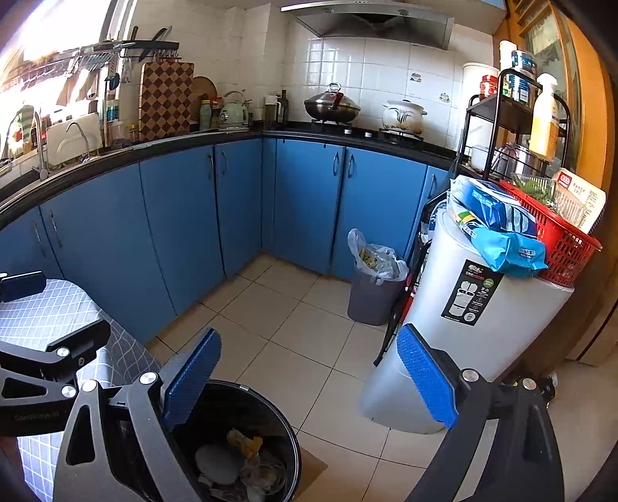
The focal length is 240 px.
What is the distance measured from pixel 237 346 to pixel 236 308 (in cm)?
23.2

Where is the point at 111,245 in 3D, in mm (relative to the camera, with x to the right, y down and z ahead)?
(-645, -58, 579)

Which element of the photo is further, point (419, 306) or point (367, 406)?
point (367, 406)

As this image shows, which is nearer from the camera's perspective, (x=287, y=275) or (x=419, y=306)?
(x=419, y=306)

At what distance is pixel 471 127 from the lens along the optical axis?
3.098ft

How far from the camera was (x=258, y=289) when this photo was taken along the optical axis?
1.269m

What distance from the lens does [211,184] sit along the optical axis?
3.071 ft

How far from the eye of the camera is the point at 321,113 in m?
1.136

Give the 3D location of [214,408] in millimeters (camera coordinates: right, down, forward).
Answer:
(-152, 236, 311)

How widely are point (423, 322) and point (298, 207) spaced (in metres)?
0.939

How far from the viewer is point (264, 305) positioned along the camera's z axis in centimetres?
116.9

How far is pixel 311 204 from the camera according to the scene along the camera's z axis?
1.201 metres

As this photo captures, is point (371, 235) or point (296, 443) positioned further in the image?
point (371, 235)

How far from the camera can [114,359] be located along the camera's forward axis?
0.219m

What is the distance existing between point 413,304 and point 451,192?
0.937 feet

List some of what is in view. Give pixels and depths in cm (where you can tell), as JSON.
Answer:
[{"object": "cup", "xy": [216, 463]}, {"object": "yellow wrapper", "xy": [245, 441], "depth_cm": 37.3}, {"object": "small grey ribbed basket", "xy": [372, 281], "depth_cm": 96.5}]

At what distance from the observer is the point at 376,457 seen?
0.578 m

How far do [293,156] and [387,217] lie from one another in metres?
0.551
